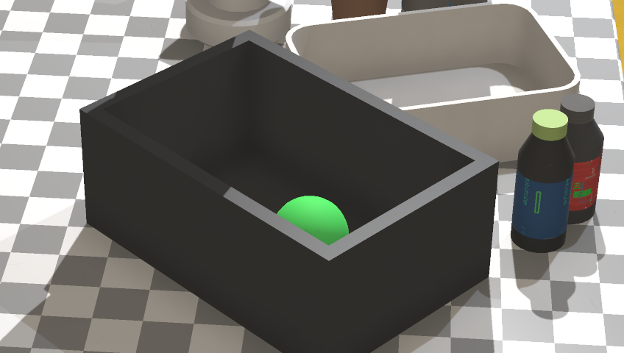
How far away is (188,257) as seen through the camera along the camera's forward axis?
1.566 meters

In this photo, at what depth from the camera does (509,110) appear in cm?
172.6

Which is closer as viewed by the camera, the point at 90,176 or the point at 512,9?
the point at 90,176

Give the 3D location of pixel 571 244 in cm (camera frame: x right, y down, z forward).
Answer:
(22.9, 6.0, 165.0)

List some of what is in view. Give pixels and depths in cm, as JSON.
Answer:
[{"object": "bottle", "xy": [543, 184], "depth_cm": 159.8}]

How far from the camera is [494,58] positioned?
6.231 ft

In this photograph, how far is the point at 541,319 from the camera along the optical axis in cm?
156.1

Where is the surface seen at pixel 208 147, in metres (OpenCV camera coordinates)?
(-0.095, -0.027, 1.721)

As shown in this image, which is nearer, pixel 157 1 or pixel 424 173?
pixel 424 173

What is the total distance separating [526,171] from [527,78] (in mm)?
296

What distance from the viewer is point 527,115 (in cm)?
173.4

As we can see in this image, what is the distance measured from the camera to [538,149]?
5.217 feet

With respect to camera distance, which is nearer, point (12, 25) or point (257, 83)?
point (257, 83)

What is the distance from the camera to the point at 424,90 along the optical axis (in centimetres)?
185.6

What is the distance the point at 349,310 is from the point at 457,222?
12.8cm

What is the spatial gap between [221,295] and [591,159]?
35.2cm

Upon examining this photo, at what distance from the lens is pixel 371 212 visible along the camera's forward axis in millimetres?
1669

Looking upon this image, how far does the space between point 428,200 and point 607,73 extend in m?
0.470
